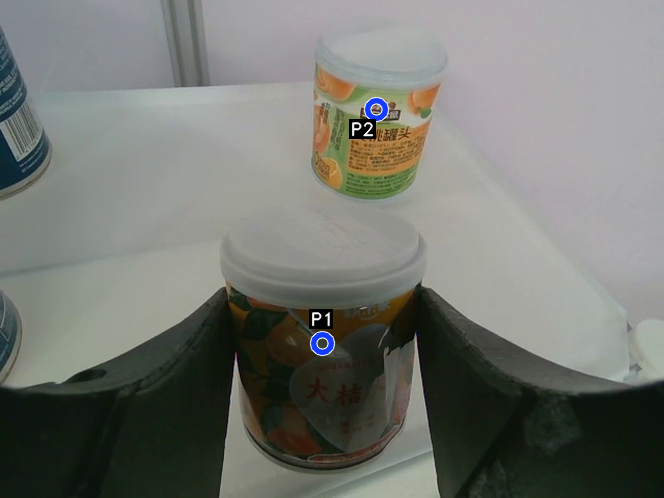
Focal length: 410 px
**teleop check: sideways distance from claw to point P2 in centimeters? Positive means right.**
2.5

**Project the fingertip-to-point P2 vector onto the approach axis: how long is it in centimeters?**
11.4

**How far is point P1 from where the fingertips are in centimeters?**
4.6

